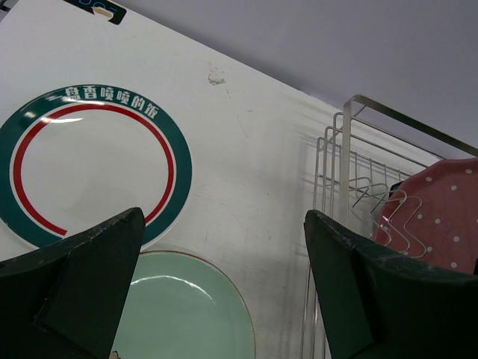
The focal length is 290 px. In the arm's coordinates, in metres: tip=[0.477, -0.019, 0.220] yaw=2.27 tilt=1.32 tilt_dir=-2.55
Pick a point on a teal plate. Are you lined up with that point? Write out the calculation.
Teal plate: pixel (184, 312)
Where the gripper would land if lowered vertically: (162, 263)
Offset right in the image ≈ 0.030 m
Offset up in the image ≈ -0.047 m
Image right, in the arm's axes = (cos(yaw), sin(yaw)) = (cos(2.27), sin(2.27)) = (-0.644, 0.765)
Image up, in the arm's axes = (-sin(yaw), cos(yaw)) = (-0.765, -0.644)
Move = offset right × image right + offset up × image up = 0.030 × (-0.644, 0.765) + (-0.047) × (-0.765, -0.644) = (0.017, 0.053) m
New position = tip + move = (0.477, -0.019) + (0.017, 0.053) = (0.494, 0.034) m
Length of the move = √(0.017² + 0.053²) = 0.056 m
Lined up (within 0.02 m)? 0.056 ≥ 0.02, so no
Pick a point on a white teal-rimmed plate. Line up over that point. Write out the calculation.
White teal-rimmed plate: pixel (90, 152)
Where the gripper would land if lowered vertically: (162, 263)
Offset right in the image ≈ -0.091 m
Offset up in the image ≈ 0.117 m
Image right, in the arm's axes = (cos(yaw), sin(yaw)) = (cos(2.27), sin(2.27)) = (-0.644, 0.765)
Image up, in the arm's axes = (-sin(yaw), cos(yaw)) = (-0.765, -0.644)
Move = offset right × image right + offset up × image up = -0.091 × (-0.644, 0.765) + 0.117 × (-0.765, -0.644) = (-0.031, -0.145) m
New position = tip + move = (0.477, -0.019) + (-0.031, -0.145) = (0.446, -0.164) m
Length of the move = √((-0.031)² + (-0.145)²) = 0.148 m
Lined up before the move (within 0.02 m)? 0.148 ≥ 0.02, so no
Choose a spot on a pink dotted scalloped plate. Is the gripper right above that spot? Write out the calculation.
Pink dotted scalloped plate: pixel (429, 218)
Where the gripper would land if lowered vertically: (162, 263)
Offset right in the image ≈ 0.317 m
Offset up in the image ≈ 0.063 m
Image right, in the arm's axes = (cos(yaw), sin(yaw)) = (cos(2.27), sin(2.27)) = (-0.644, 0.765)
Image up, in the arm's axes = (-sin(yaw), cos(yaw)) = (-0.765, -0.644)
Move = offset right × image right + offset up × image up = 0.317 × (-0.644, 0.765) + 0.063 × (-0.765, -0.644) = (-0.252, 0.202) m
New position = tip + move = (0.477, -0.019) + (-0.252, 0.202) = (0.225, 0.183) m
Length of the move = √((-0.252)² + 0.202²) = 0.323 m
Lined up (within 0.02 m)? 0.323 ≥ 0.02, so no
